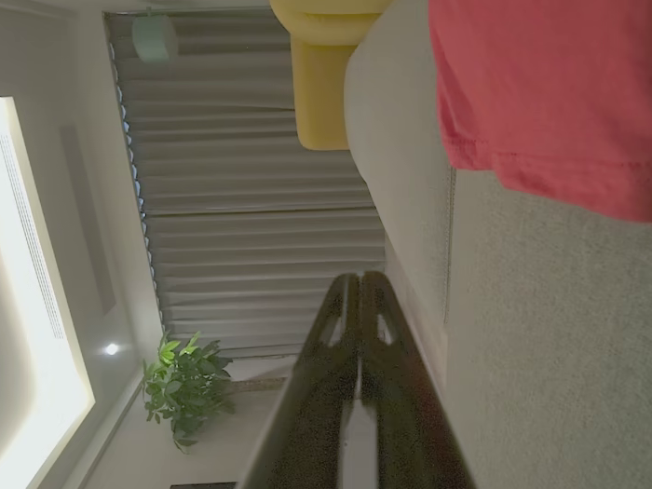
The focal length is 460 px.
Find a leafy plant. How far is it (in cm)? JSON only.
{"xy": [187, 377], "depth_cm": 338.8}
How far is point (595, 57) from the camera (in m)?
0.13
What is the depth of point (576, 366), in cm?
20.4
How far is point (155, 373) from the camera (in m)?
3.46
